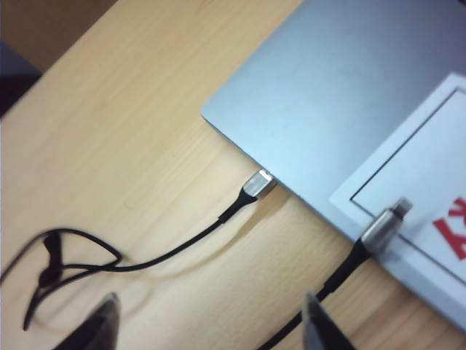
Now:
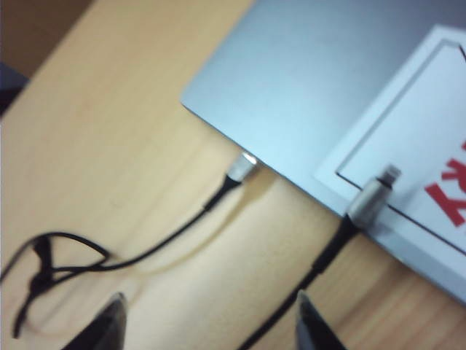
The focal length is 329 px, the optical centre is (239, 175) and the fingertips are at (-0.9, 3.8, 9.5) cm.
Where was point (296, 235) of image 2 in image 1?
[307, 253]
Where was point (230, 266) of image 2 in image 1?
[241, 277]
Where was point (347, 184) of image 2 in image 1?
[360, 211]
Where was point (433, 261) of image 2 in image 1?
[437, 289]
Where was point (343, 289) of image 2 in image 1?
[350, 308]
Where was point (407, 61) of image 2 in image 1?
[422, 104]
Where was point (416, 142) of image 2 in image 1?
[427, 179]
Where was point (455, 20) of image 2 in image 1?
out of view
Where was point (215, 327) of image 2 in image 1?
[224, 335]
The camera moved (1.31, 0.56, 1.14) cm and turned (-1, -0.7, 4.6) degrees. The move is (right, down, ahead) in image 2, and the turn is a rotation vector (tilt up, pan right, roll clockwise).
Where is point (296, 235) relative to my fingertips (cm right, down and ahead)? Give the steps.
In image 1: (307, 253)
Lens distortion: small
With the camera's turn undone = (307, 253) rotated by (1, 0.7, -4.6) degrees = (317, 241)
Disparity in x = 317 − 296 = 21 px
Pixels from centre = 317 − 239 = 78 px
Depth = (focal length × move right − pixels from centre × move ahead) / disparity = (329 × 1.31 − 78 × 1.14) / 21 = (430.99 − 88.92) / 21 = 342.07 / 21 = 16.3 cm
Right of the camera = (x − centre x) × depth / focal length = (296 − 239) × 16.3 / 329 = 2.8 cm
Down from the camera = (y − centre y) × depth / focal length = (235 − 175) × 16.3 / 329 = 3.0 cm
Offset = (right, down, depth) − fingertips = (2.8, 3.0, 16.3) − (-0.9, 3.8, 9.5) = (3.7, -0.8, 6.8) cm
Between the fingers? no
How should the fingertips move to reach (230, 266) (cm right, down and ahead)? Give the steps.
In image 1: (241, 277)
Lens distortion: small
With the camera's turn undone = (241, 277) rotated by (1, 0.7, -4.6) degrees = (253, 270)
Disparity in x = 253 − 230 = 23 px
Pixels from centre = 253 − 239 = 14 px
Depth = (focal length × move right − pixels from centre × move ahead) / disparity = (329 × 1.31 − 14 × 1.14) / 23 = (430.99 − 15.96) / 23 = 415.03 / 23 = 18.0 cm
Right of the camera = (x − centre x) × depth / focal length = (230 − 239) × 18.0 / 329 = -0.5 cm
Down from the camera = (y − centre y) × depth / focal length = (266 − 175) × 18.0 / 329 = 5.0 cm
Offset = (right, down, depth) − fingertips = (-0.5, 5.0, 18.0) − (-0.9, 3.8, 9.5) = (0.4, 1.2, 8.5) cm
Between the fingers? no
